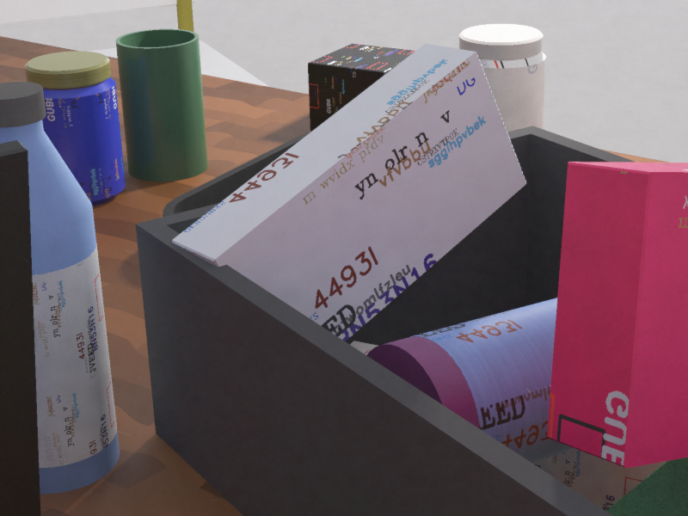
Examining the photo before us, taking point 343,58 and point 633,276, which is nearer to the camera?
point 633,276

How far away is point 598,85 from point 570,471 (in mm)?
3196

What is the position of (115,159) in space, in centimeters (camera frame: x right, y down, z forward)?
(-17.8, -7.7, 100.7)

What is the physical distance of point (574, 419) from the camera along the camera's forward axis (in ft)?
1.471

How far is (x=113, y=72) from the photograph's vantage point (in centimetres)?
138.3

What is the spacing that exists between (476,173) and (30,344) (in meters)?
0.264

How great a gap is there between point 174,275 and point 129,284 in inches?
10.28

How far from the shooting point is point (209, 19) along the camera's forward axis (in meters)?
4.610

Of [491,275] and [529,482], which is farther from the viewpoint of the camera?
[491,275]

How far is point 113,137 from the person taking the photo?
999 mm

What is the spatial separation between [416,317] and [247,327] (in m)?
0.208

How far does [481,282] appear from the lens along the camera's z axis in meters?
0.773

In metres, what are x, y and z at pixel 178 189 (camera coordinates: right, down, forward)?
(-0.133, -0.055, 1.038)

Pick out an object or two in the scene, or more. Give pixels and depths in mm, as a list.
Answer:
- jar (82, 119): 975 mm
- mug (162, 104): 1032 mm

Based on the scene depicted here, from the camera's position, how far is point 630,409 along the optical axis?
0.427 metres

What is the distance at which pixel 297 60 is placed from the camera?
4035 mm

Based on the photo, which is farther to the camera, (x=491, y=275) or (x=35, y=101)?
(x=491, y=275)

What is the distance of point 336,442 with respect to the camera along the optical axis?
0.518 metres
